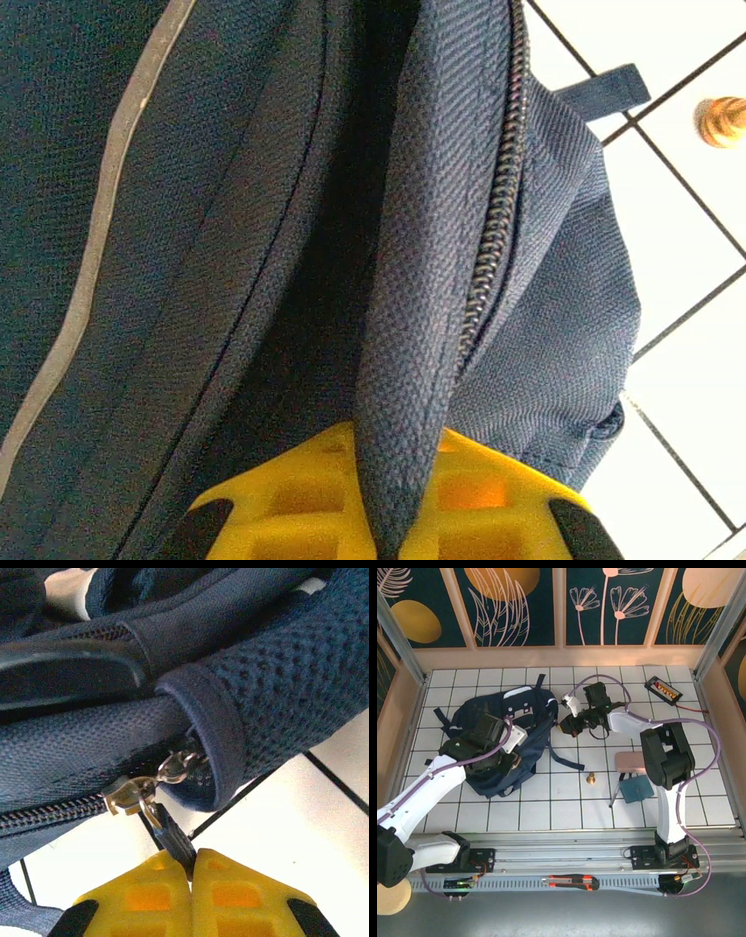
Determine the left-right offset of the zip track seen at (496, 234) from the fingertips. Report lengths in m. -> 0.017 right
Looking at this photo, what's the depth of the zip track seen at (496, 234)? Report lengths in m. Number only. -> 0.066
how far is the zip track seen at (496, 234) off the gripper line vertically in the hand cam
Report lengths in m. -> 0.049 up
